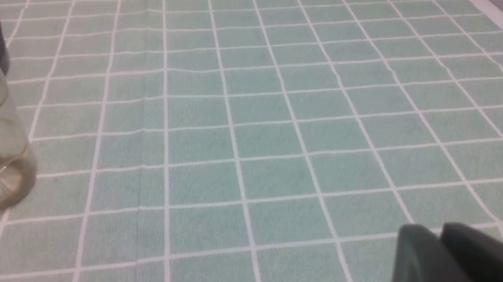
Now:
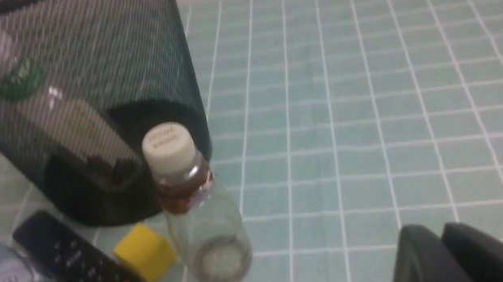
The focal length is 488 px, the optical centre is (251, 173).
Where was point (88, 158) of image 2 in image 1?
out of view
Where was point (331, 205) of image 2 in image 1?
[155, 122]
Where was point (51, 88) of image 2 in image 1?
out of view
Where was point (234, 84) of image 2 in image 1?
[52, 13]
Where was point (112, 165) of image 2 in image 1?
out of view
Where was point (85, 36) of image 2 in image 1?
out of view
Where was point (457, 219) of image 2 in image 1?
[301, 132]
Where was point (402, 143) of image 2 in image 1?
[244, 67]
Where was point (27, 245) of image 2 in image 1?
out of view
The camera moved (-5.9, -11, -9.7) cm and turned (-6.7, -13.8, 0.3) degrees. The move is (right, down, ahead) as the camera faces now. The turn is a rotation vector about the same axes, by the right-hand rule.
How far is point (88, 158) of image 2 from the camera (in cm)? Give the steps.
Match in image 1: out of view, so can't triangulate
Depth by eye ≈ 40.2 cm
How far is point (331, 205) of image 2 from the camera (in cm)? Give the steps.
Match in image 1: (155, 122)
Lens distortion: small
Without the rotation = (155, 122) rotated by (6.7, 13.8, -0.3) degrees = (273, 65)
Shift in y = 65 − 205 = -140 px
Pixels from centre = 65 − 173 = -108 px
Depth = (focal length × move down − pixels from centre × move ahead) ÷ shift = (488 × (-11) − (-108) × (-9.7)) ÷ (-140) = (-5368 − 1047.6) ÷ (-140) = -6415.6 ÷ (-140) = 45.8 cm
